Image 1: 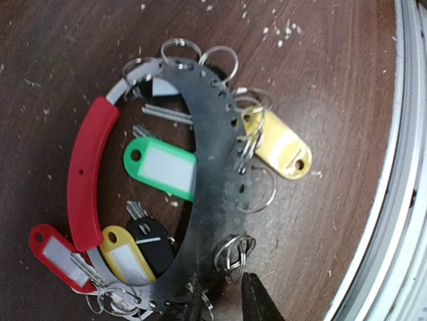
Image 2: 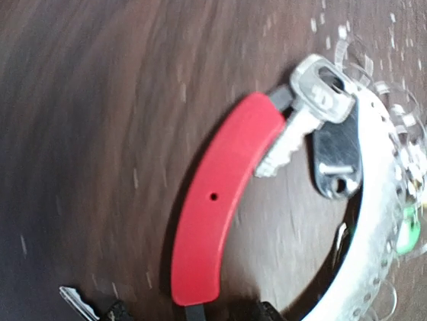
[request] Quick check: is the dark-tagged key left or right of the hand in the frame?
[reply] right
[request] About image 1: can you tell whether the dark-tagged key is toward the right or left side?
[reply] left
